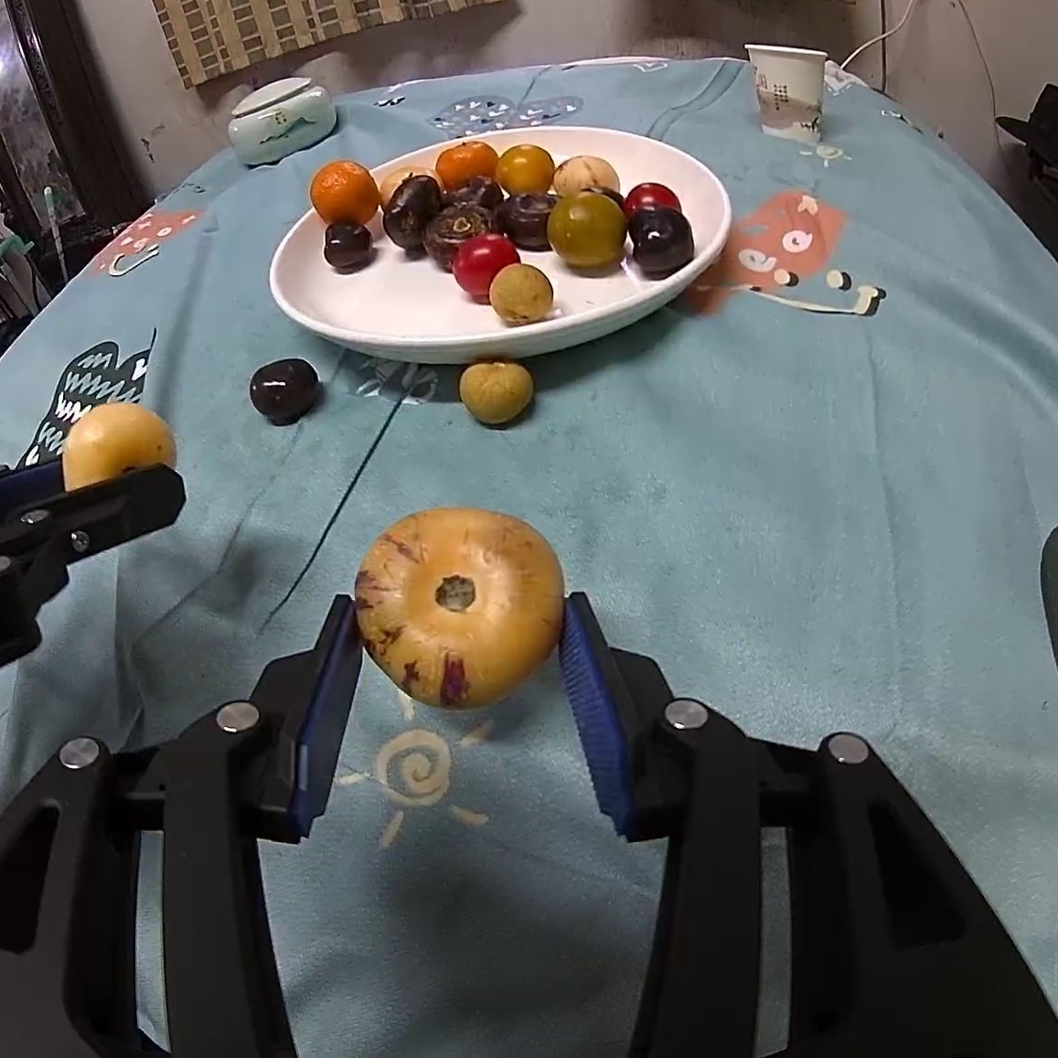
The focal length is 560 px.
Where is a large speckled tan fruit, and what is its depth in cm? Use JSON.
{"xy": [459, 593], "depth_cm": 11.1}
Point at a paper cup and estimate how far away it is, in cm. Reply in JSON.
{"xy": [789, 73], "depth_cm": 30.6}
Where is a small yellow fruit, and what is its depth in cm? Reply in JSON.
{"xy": [118, 436], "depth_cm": 14.0}
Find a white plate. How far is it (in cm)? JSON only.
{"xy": [403, 308], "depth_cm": 28.1}
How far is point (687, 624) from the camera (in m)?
0.15
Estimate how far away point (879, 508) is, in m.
0.15
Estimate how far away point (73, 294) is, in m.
0.47
